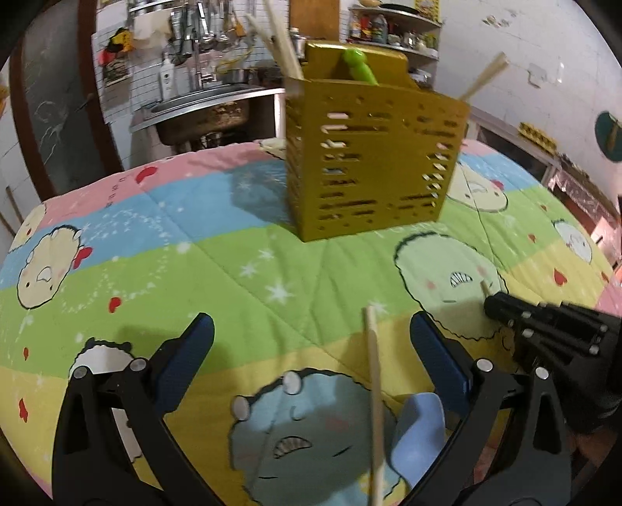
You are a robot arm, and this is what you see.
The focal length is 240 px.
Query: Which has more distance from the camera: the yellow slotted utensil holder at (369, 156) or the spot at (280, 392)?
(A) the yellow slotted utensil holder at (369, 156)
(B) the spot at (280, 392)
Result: (A)
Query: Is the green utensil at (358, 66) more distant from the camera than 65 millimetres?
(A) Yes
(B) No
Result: (A)
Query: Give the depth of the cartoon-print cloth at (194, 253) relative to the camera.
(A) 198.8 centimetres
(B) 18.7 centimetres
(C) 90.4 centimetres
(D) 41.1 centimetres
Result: (B)
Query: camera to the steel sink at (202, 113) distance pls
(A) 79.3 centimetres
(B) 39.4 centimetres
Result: (A)
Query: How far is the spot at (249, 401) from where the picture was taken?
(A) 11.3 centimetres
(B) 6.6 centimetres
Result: (A)
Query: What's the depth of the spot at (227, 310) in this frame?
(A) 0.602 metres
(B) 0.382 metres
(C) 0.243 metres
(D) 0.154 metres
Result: (D)
